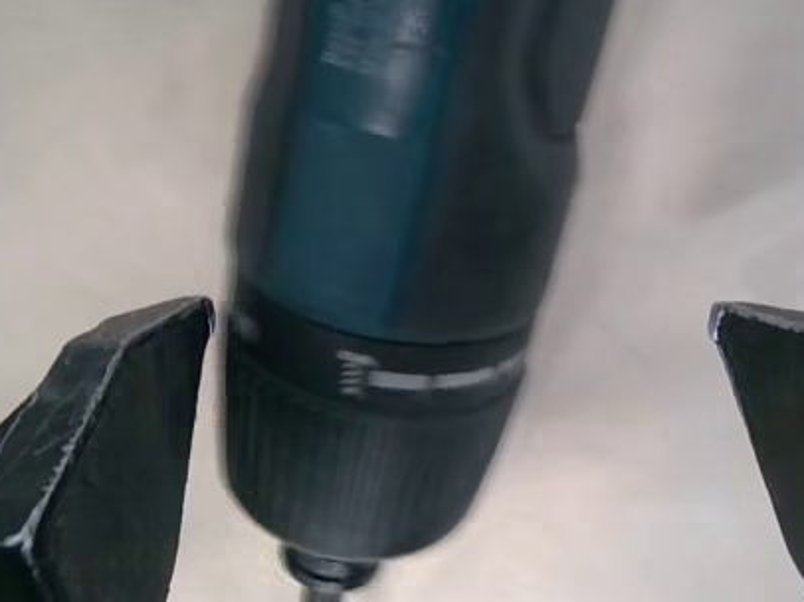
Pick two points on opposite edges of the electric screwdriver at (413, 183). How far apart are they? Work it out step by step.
True span ≈ 3.6 cm
Endpoints: (248, 143), (563, 219)
Span in the image = √((563 − 248)² + (219 − 143)²) = 324 px
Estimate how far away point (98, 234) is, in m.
0.118
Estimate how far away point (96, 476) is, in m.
0.067
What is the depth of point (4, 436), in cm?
6.6
